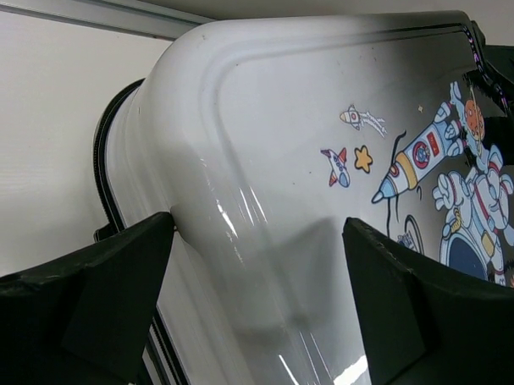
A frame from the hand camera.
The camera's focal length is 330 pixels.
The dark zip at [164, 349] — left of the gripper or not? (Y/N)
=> Y
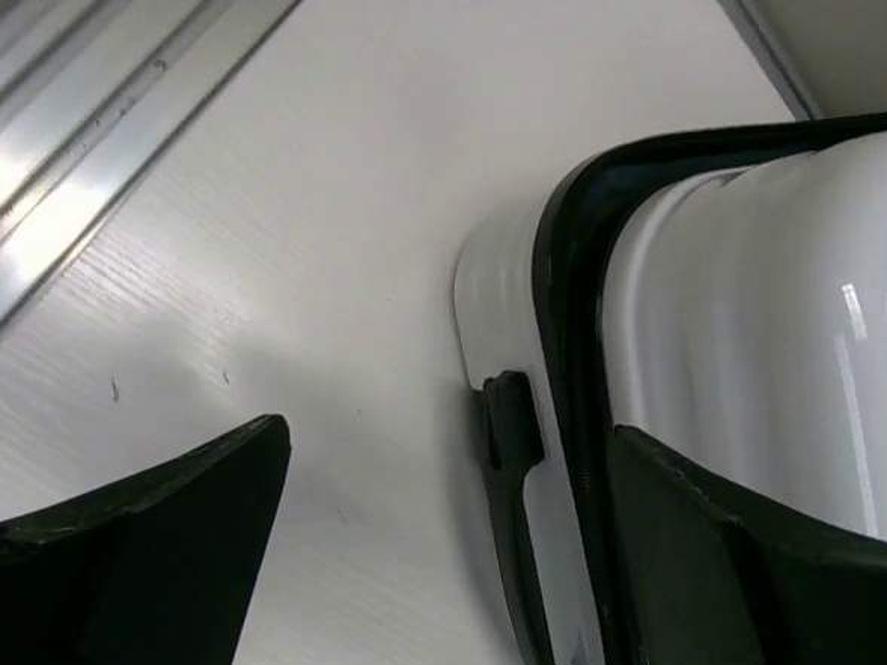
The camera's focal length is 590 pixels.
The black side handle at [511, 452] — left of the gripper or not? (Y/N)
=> N
